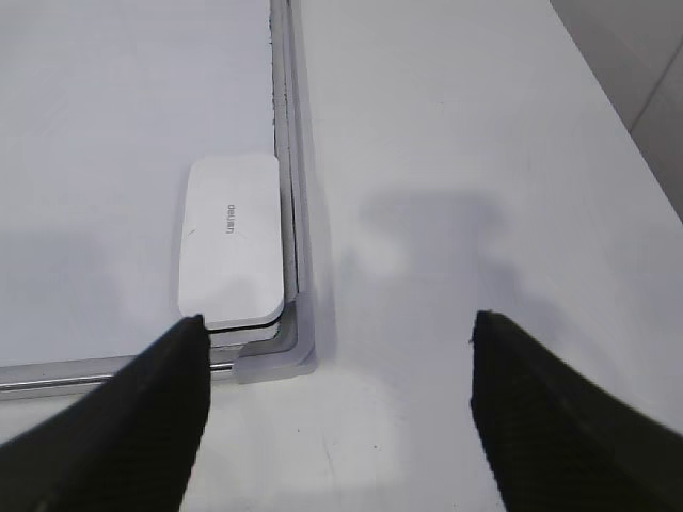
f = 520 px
From where this photo was taken, how far away is the spot at pixel (646, 192) in mm? -> 391 mm
i need the depth for the spot at pixel (287, 29)
(Unit: mm) -> 502 mm
Would you say the spot at pixel (455, 397) or the spot at pixel (90, 47) is farther from the camera? -> the spot at pixel (90, 47)
Report the point-to-point distance between the spot at pixel (287, 29) and the spot at pixel (90, 47). (Unit: mm) -> 183 mm
Give me the range from the camera to the spot at pixel (218, 305). (Unit: mm) -> 307 mm
Using depth, how far is the spot at pixel (646, 192) from the spot at pixel (218, 305) in mm? -> 317 mm
Compute the depth of the spot at pixel (52, 120) in camera coordinates. (Unit: mm) -> 429 mm
Work out how far the spot at pixel (480, 220) is from the spot at pixel (455, 397). (Unit: mm) -> 133 mm
